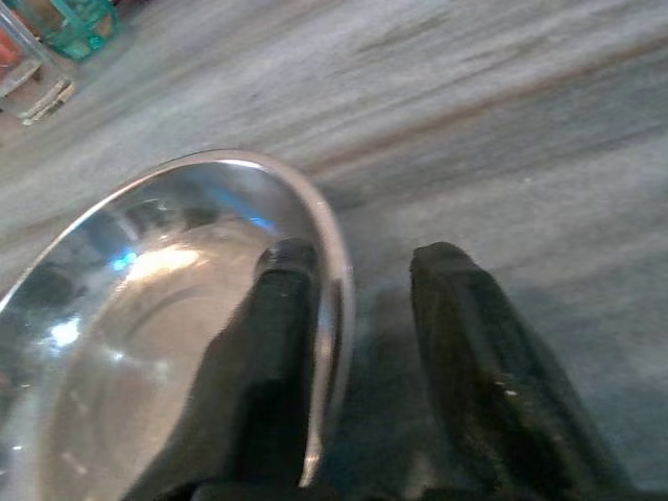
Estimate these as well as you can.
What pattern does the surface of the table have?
It has streaky, wood-like grain lines in grey with a brownish band.
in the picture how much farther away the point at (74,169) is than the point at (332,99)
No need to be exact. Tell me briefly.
Approximately 7 centimeters.
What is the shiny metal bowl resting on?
The bowl is resting on a grey streaked tabletop.
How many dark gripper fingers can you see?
Two fingers
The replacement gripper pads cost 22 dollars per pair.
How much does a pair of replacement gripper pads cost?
22 dollars
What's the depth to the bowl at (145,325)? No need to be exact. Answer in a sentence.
Its depth is about 17 centimeters.
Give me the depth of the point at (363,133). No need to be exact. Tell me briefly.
Estimated at 16 centimeters.
